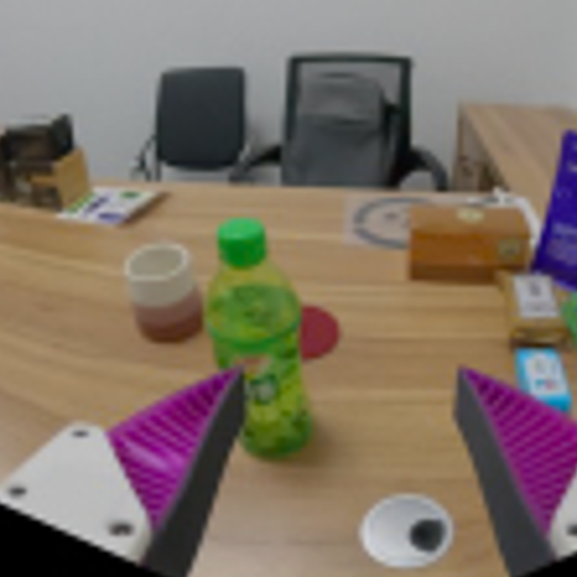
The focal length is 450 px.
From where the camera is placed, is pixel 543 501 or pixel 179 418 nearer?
pixel 543 501

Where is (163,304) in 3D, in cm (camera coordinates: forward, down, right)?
(45.9, 2.0, -12.9)

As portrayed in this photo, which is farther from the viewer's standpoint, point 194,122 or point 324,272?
point 194,122

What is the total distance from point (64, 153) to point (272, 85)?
3.818ft

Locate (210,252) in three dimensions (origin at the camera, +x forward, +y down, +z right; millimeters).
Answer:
(642, -49, -112)

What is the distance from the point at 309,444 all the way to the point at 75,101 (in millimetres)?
2049

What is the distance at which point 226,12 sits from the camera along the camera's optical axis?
1.548 metres

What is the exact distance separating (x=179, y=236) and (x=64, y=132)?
12.36 inches

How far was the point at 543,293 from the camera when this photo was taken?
1.477ft

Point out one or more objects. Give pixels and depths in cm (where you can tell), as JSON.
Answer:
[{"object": "green bottle", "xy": [257, 350], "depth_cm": 29.9}, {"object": "round red coaster", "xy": [319, 335], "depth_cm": 48.5}, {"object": "tan box", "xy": [460, 241], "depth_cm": 50.9}, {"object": "clear cup", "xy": [163, 288]}]

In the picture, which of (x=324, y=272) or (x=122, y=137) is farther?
(x=122, y=137)

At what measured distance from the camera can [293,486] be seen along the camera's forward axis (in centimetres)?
34.2

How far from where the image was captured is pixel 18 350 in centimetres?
47.0

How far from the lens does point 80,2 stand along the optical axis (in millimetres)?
1577

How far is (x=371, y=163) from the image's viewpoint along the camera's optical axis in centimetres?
130.2

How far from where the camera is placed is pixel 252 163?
1.392 meters

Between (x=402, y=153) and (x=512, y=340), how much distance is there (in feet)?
3.551

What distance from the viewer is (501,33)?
1.415 meters
